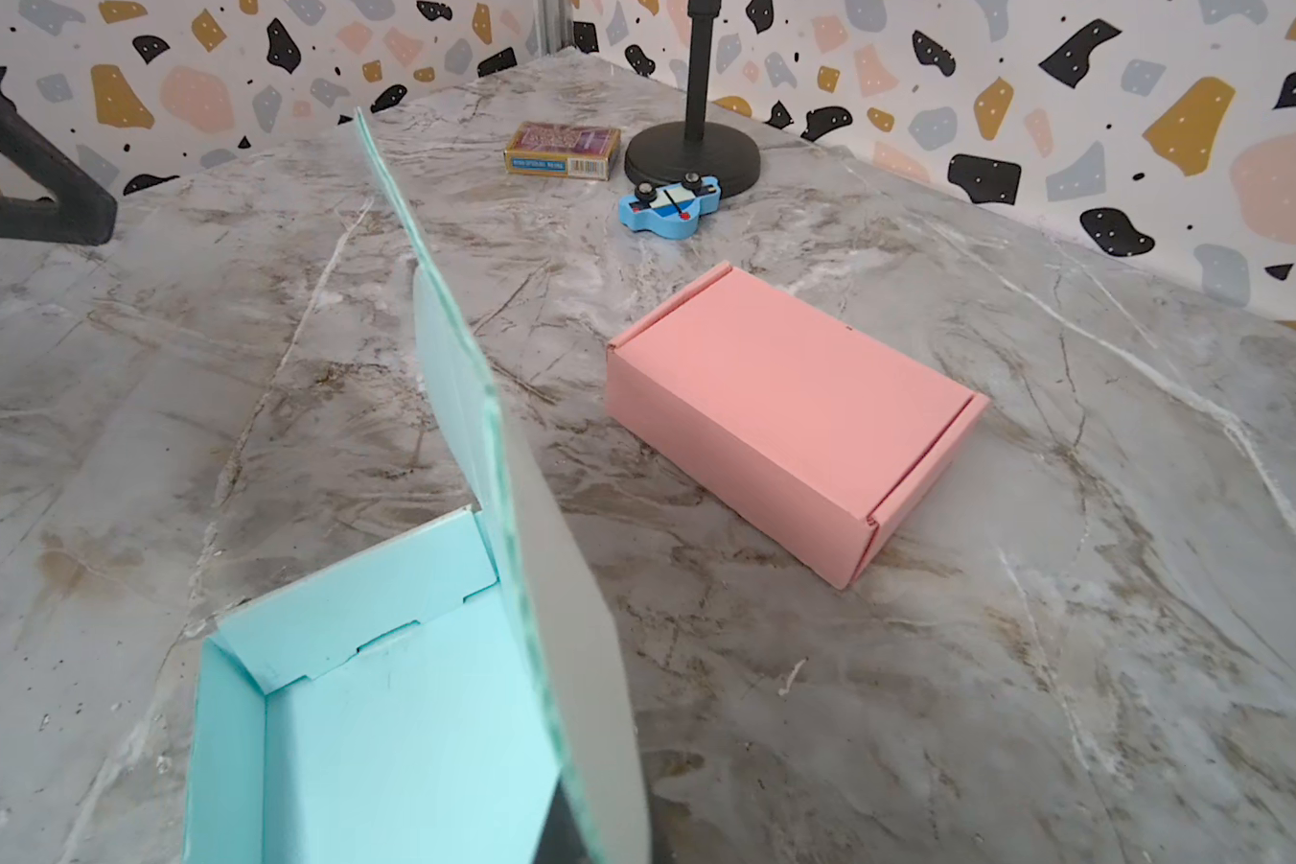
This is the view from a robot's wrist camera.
If the lid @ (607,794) were put where the toy is and the toy where the lid is, would the toy be moving away from the camera? Answer: No
Suppose a laser rangefinder on the camera measures both. Which reflection returns later, the toy or the lid? Answer: The toy
If a loop walks image rows from top to bottom, which of the toy or the lid does it hit first? Answer: The toy
